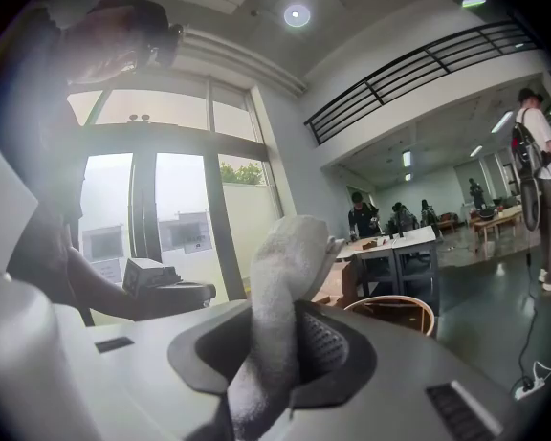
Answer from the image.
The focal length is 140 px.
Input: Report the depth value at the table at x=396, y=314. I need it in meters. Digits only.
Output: 1.0
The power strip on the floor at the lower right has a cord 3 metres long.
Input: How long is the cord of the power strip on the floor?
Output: The cord is 3 metres long.
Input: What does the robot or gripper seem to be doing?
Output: Holding a soft grey item
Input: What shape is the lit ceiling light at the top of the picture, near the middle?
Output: It is round.
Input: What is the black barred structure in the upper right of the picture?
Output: It is a railing.
